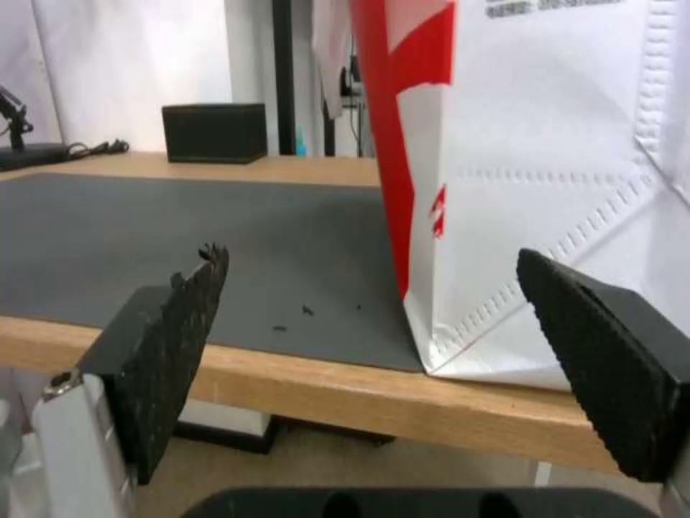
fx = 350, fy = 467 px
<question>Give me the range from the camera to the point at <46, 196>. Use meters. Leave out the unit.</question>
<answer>0.590</answer>
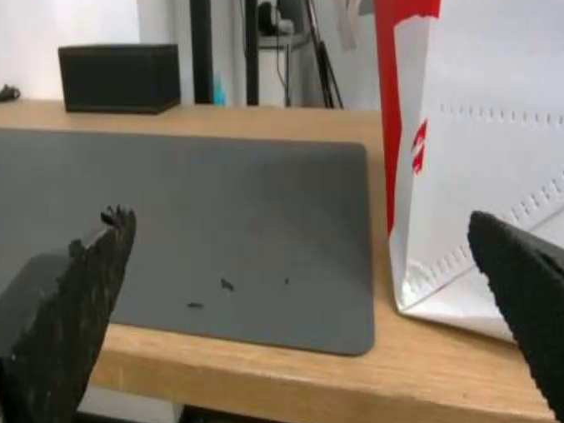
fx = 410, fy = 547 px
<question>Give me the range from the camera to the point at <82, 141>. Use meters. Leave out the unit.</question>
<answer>0.621</answer>
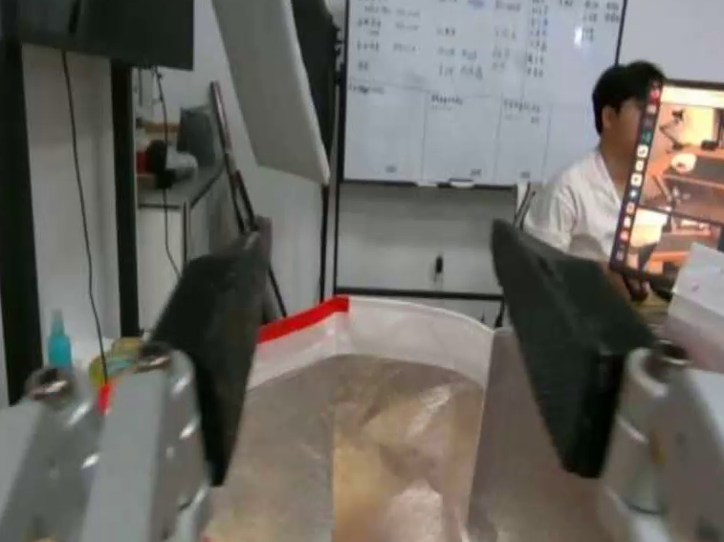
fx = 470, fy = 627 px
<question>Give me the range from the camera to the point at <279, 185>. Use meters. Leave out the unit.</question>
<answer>2.850</answer>
